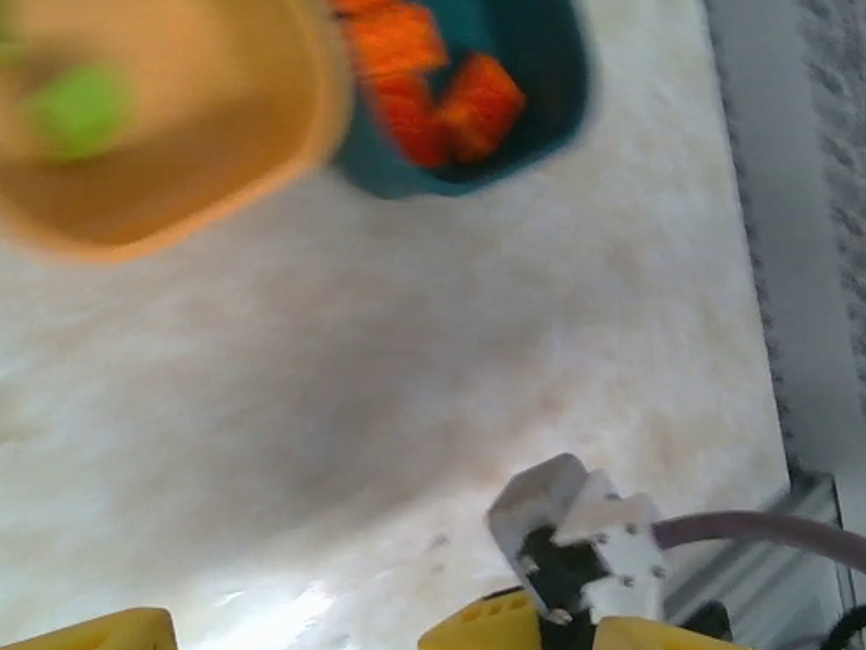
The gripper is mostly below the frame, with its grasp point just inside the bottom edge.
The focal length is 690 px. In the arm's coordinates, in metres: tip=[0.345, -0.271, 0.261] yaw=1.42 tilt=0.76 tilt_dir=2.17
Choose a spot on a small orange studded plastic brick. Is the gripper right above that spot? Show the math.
Small orange studded plastic brick: at (395, 39)
Spot straight below the gripper: (59, 489)
Gap right in the picture ≈ 0.153 m
Gap up in the picture ≈ 0.232 m
Picture right, in the arm's axes = (cos(yaw), sin(yaw)) = (cos(1.42), sin(1.42)) = (0.150, 0.989)
Picture up, in the arm's axes = (-sin(yaw), cos(yaw)) = (-0.989, 0.150)
Move = gap right × picture right + gap up × picture up = 0.153 × (0.150, 0.989) + 0.232 × (-0.989, 0.150) = (-0.206, 0.186) m
Goal = tip + move = (0.345, -0.271) + (-0.206, 0.186) = (0.139, -0.085) m
Length of the move = √((-0.206)² + 0.186²) = 0.278 m
Lined up (within 0.02 m)? 0.278 ≥ 0.02, so no
